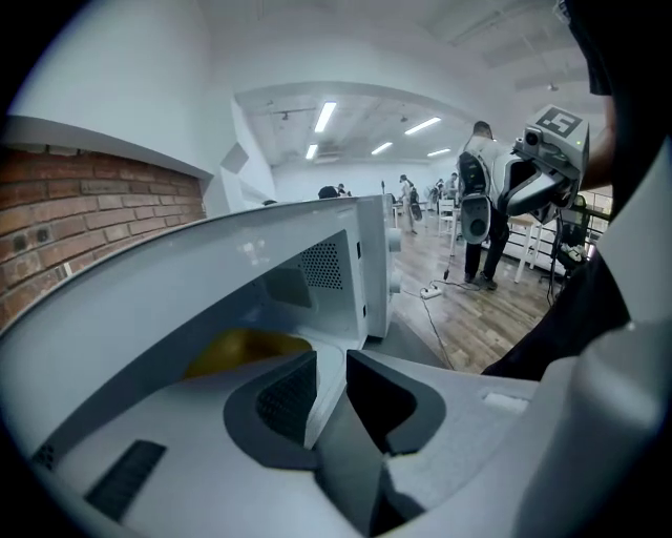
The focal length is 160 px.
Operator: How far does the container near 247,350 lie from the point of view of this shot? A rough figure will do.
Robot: It's about 0.2 m away.
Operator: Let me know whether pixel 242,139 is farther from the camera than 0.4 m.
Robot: Yes
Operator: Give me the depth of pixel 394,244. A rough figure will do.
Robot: Approximately 0.2 m.
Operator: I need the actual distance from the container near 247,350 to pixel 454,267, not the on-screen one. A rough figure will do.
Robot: Around 2.6 m, point to point.
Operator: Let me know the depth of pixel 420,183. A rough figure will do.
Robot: Close to 4.1 m.
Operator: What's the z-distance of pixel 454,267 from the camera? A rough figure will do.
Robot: Roughly 2.0 m from the viewpoint.
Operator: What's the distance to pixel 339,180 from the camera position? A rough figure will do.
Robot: Approximately 4.3 m.
